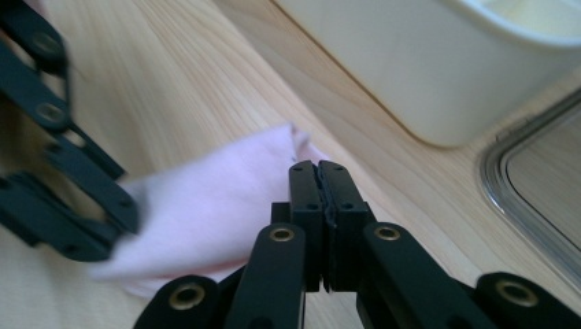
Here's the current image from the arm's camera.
Taking the surface at (358, 214) as the reference, how far behind it is the surface at (381, 121) in depth? (in inches) A rough figure will do. 5 in
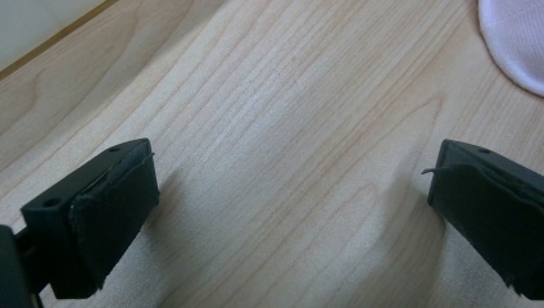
Taking the surface at (486, 186) as the reference, how far behind it is the surface at (135, 46) in depth? (in inches) A rough figure will do. 2 in
